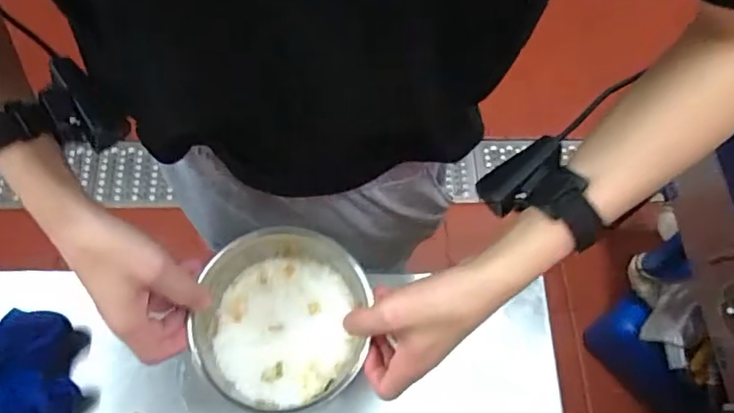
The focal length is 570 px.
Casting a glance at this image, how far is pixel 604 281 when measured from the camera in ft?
4.52

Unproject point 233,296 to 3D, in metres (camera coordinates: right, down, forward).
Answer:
(-0.131, 0.088, 0.549)

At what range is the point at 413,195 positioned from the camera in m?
0.70

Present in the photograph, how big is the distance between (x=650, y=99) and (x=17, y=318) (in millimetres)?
611

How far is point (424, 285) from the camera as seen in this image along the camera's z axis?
0.40m

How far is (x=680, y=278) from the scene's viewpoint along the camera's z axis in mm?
1156

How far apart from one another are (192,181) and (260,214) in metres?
0.10

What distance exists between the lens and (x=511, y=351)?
2.149ft

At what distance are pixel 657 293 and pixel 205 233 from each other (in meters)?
1.00

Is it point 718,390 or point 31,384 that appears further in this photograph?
point 718,390

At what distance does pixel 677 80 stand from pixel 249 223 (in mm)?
528

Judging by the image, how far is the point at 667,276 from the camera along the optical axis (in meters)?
1.19

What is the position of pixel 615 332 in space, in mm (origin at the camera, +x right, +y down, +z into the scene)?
(590, 299, 1354)

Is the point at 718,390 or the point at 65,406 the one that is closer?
the point at 65,406

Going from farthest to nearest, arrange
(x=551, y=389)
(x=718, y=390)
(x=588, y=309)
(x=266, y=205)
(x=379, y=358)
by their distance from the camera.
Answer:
(x=588, y=309)
(x=718, y=390)
(x=266, y=205)
(x=551, y=389)
(x=379, y=358)

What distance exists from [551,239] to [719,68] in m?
0.15

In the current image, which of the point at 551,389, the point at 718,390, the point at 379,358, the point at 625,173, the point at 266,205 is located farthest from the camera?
the point at 718,390

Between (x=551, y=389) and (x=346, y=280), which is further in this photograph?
(x=551, y=389)

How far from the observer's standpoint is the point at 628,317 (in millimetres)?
1318

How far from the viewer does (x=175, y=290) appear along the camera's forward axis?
43.0 cm

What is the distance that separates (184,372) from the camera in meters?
0.59

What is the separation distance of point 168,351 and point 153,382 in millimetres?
143

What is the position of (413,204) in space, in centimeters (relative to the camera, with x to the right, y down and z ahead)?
(5.9, -0.2, 72.2)
